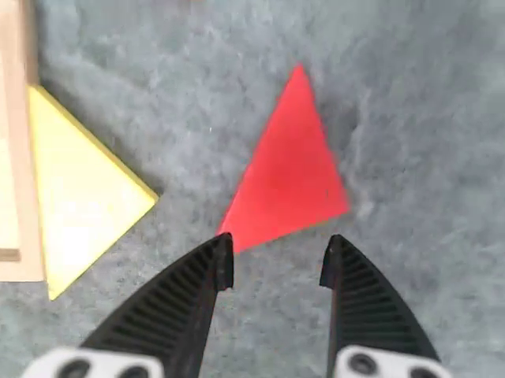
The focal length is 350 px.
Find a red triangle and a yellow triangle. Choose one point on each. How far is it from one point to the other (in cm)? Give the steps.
Red triangle: pixel (291, 170), depth ~ 16.4 cm
Yellow triangle: pixel (80, 201), depth ~ 15.6 cm
Offset in the image plane ~ 9.4 cm
Depth offset = 16.4 - 15.6 = 0.8 cm
Straight-line distance = sqrt(offset in the image plane**2 + depth offset**2) = sqrt(9.4**2 + 0.8**2) = 9.4 cm
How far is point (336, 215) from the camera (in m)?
0.170
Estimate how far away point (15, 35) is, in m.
0.141
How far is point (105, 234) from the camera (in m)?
0.159
